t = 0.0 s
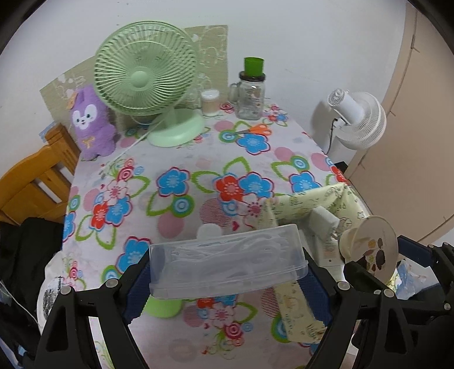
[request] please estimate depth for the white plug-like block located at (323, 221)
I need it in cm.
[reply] 25.2 centimetres
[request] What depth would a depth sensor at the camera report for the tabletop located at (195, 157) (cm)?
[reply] 42.0 centimetres
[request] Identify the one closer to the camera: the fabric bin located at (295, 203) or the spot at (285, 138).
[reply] The fabric bin located at (295, 203)
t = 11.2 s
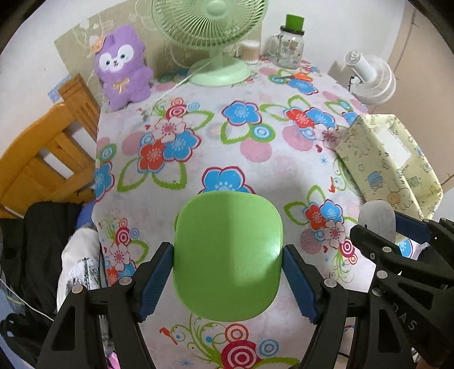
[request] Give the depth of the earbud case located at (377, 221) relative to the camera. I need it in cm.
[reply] 10.8 centimetres
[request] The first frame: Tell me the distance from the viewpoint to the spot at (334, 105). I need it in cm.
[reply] 56.6 centimetres
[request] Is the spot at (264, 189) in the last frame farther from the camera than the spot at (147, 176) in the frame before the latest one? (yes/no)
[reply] No
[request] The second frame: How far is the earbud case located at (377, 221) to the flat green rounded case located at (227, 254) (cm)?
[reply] 12.5 centimetres
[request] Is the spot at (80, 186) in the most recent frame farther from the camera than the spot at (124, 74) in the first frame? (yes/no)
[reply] Yes
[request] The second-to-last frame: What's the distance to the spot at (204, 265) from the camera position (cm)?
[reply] 8.8 centimetres
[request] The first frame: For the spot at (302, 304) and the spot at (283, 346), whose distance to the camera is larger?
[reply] The spot at (283, 346)
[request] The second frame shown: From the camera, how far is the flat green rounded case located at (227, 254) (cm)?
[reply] 10.5 centimetres
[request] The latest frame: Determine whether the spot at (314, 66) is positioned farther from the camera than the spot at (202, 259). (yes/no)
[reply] Yes
